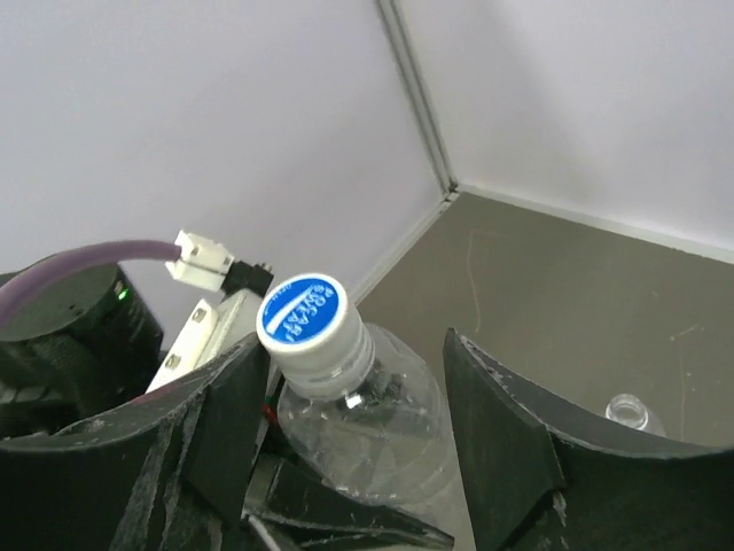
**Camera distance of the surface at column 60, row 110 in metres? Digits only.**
0.531

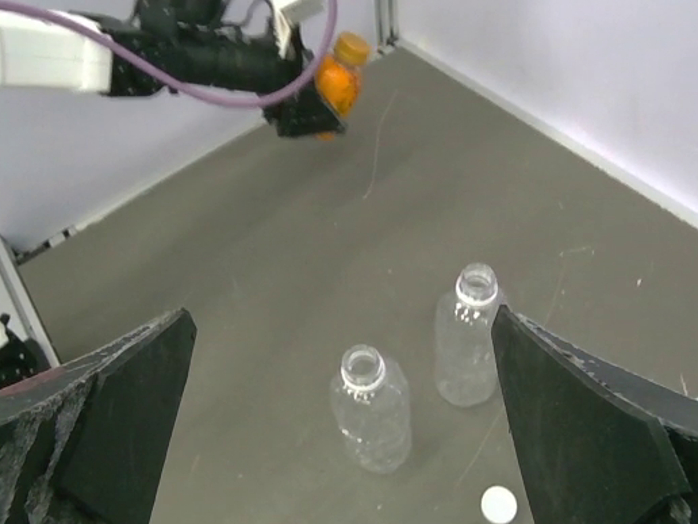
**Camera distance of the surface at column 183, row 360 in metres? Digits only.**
0.141

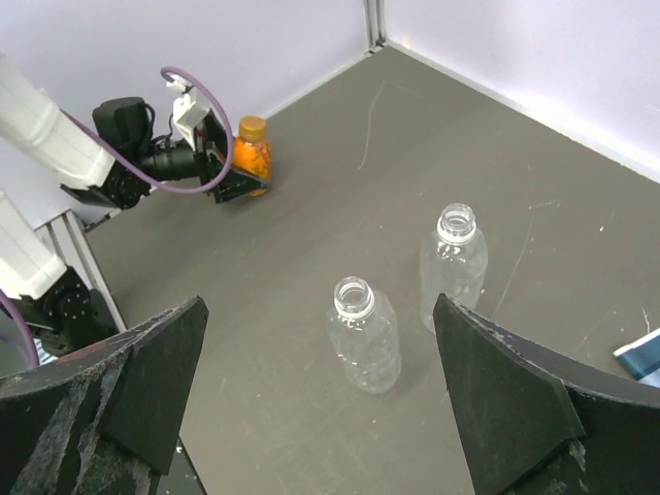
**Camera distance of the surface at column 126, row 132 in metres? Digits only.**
0.530

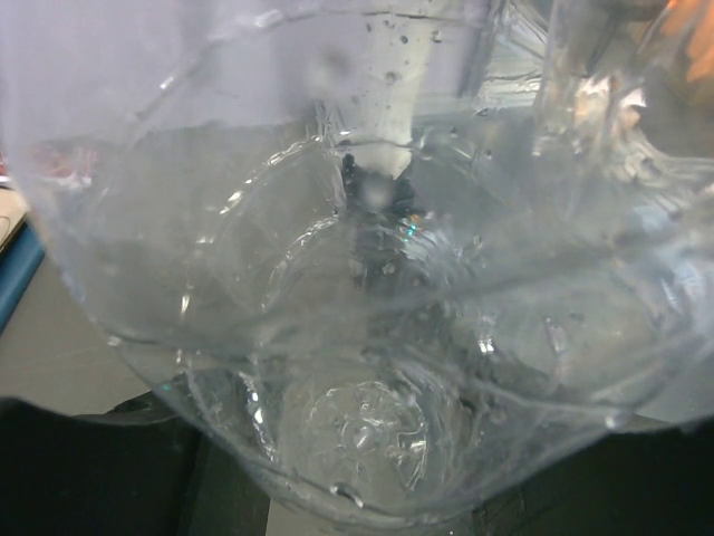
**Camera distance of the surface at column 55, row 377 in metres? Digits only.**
0.478

